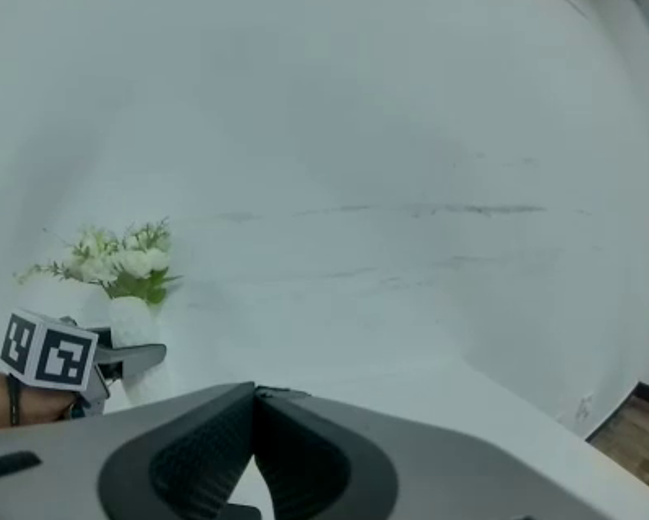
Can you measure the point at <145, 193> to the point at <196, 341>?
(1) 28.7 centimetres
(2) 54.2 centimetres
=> (1)
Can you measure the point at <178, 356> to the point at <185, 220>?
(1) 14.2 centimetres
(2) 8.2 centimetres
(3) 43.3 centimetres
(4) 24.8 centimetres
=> (4)
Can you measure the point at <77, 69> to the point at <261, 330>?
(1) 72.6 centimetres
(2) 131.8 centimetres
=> (1)
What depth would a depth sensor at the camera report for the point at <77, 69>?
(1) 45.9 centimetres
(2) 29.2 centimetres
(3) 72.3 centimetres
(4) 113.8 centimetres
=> (2)
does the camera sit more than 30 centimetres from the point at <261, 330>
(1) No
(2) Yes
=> (2)
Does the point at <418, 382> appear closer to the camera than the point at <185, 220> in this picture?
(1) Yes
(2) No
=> (2)
